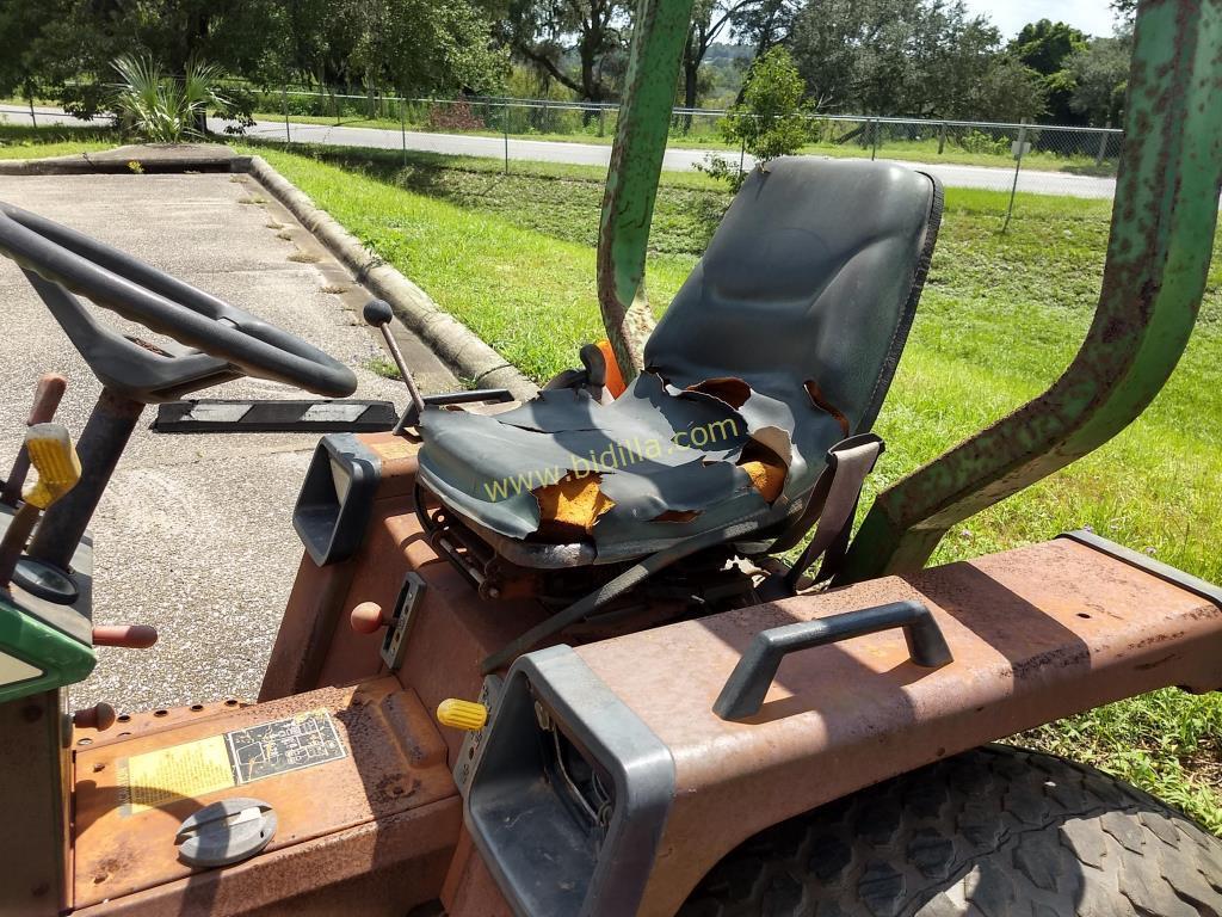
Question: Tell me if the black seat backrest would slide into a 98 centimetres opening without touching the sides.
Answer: yes

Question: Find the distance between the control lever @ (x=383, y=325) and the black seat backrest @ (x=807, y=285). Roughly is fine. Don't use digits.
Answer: fifty-nine centimetres

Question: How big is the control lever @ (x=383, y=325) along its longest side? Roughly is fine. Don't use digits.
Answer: seventeen centimetres

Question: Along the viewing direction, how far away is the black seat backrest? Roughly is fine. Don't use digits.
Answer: one hundred eighty-one centimetres

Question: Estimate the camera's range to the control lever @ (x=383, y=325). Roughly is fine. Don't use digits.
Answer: one hundred ninety-seven centimetres

